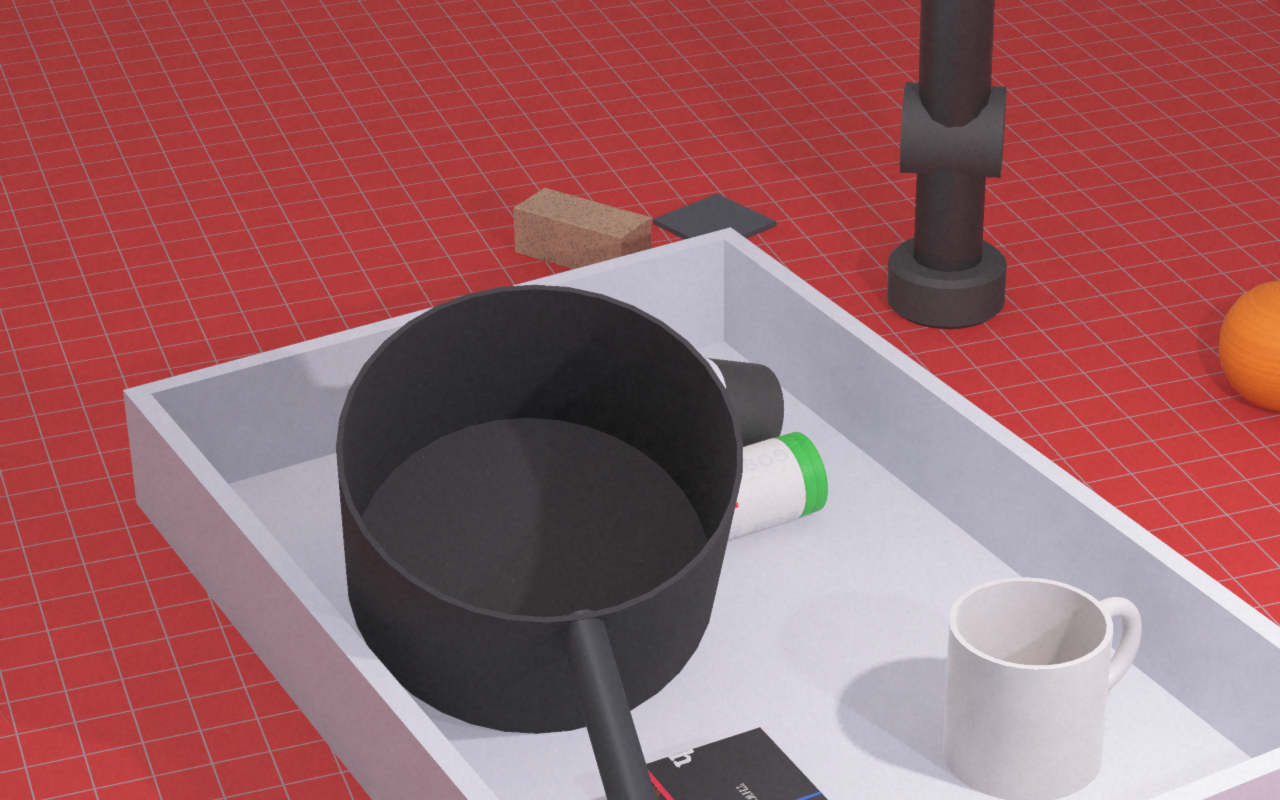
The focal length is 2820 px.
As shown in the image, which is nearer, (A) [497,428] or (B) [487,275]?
(A) [497,428]

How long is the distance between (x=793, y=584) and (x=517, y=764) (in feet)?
0.70

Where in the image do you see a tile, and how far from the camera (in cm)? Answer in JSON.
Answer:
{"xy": [714, 218], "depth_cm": 193.1}

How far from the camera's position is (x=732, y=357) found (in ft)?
5.78

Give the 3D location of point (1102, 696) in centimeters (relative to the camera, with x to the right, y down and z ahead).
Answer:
(22.3, 14.3, 136.1)

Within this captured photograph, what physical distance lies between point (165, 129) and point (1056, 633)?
3.061 feet

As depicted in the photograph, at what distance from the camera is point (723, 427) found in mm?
1419

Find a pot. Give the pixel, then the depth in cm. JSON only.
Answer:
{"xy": [538, 512], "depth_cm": 149.4}

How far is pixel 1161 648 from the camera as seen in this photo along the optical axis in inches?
56.73

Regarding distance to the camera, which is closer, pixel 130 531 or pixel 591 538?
pixel 591 538

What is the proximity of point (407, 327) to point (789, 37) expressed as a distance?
0.87 meters

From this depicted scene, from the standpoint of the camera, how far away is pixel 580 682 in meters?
1.31

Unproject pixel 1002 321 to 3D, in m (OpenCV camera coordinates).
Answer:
(0.232, -0.050, 1.804)

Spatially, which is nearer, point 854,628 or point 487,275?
point 854,628

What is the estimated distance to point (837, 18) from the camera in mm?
2253

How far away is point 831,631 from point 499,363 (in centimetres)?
22.6

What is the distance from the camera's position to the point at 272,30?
2248 millimetres

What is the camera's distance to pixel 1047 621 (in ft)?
4.61

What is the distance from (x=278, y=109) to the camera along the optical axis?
6.929 ft
